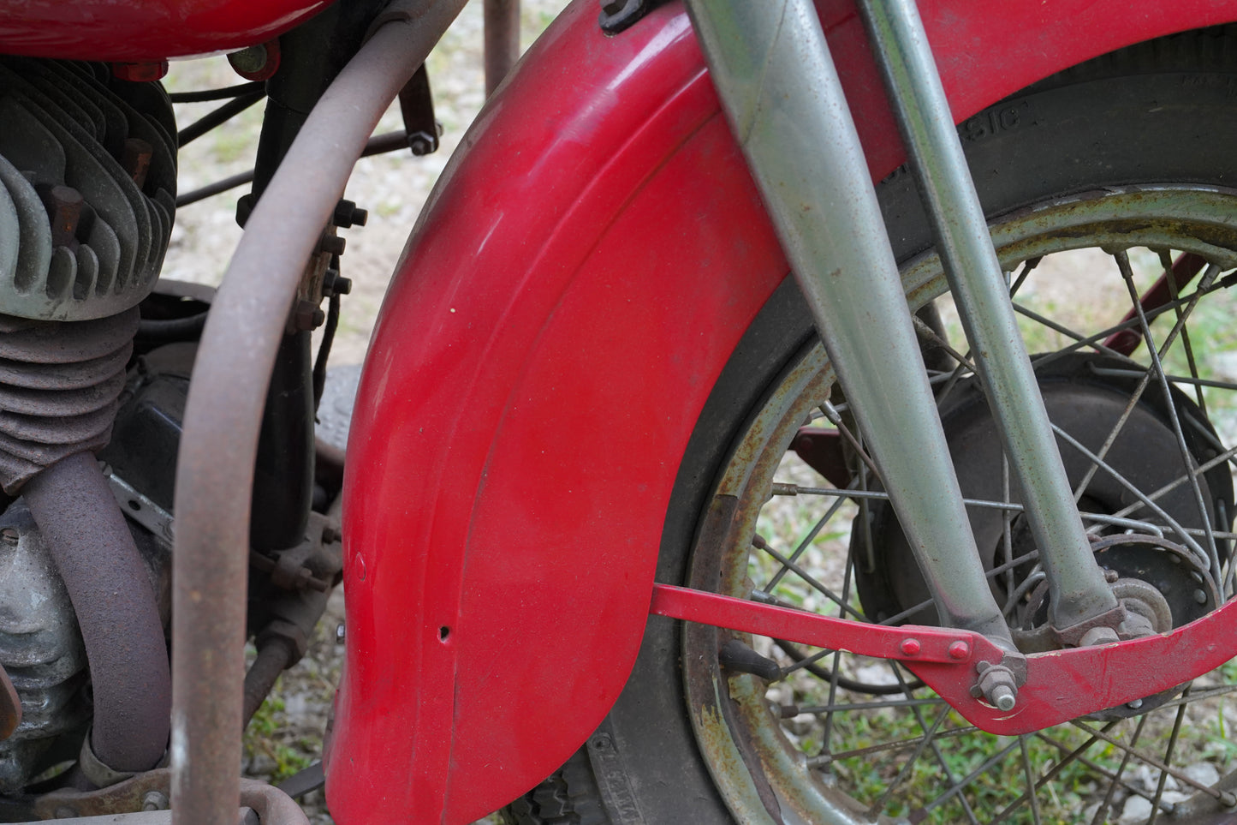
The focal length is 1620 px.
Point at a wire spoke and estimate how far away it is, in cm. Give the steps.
Pixel: (1168, 395)
Edges: (1123, 249), (1217, 578)
Apparent span = sqrt((1217 - 1123)^2 + (578 - 249)^2) = 342 px
Actual span: about 19.5 cm
Depth = focal length * actual span / apparent span = 1620 * 19.5 / 342 = 92.4 cm
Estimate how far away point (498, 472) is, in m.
0.807
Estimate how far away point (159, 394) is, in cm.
97.5
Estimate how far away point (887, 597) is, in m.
1.081
